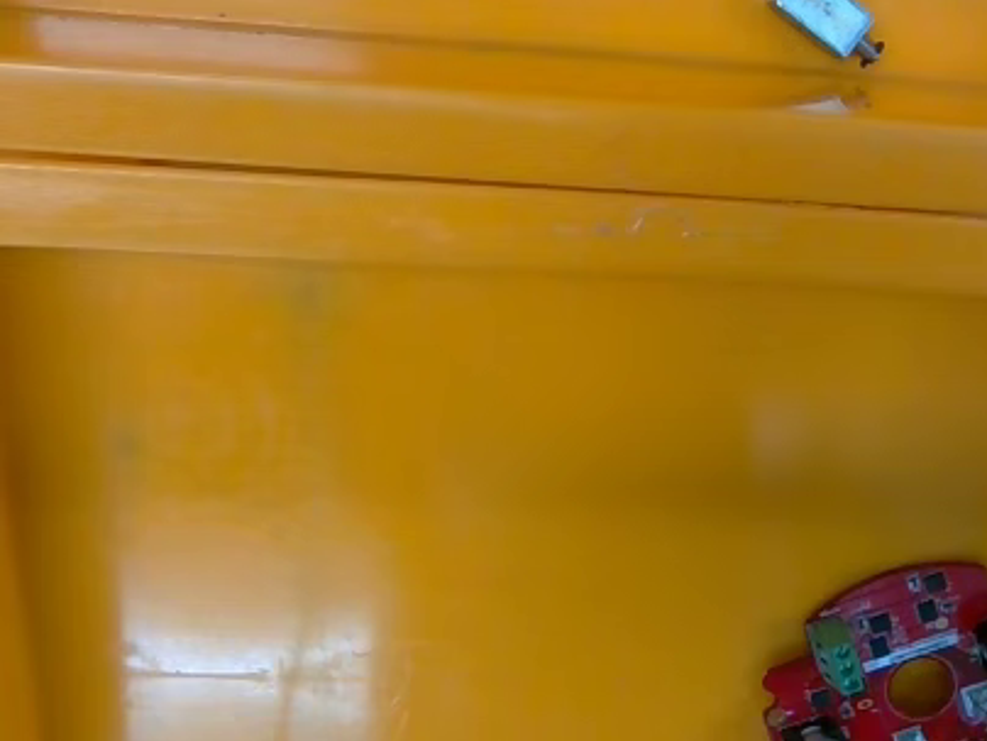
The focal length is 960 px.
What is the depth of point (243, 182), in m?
0.160
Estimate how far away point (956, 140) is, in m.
0.166
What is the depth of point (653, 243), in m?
0.168
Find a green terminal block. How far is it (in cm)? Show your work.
Location: (831, 644)
Endpoints: (826, 620), (847, 695)
Size in pixels = sqrt((847 - 826)^2 + (695 - 620)^2) = 78 px
Physical size ≈ 2.1 cm
Distance from the camera = focal length * physical size / size in pixels = 960 * 2.1 / 78 = 25.8 cm
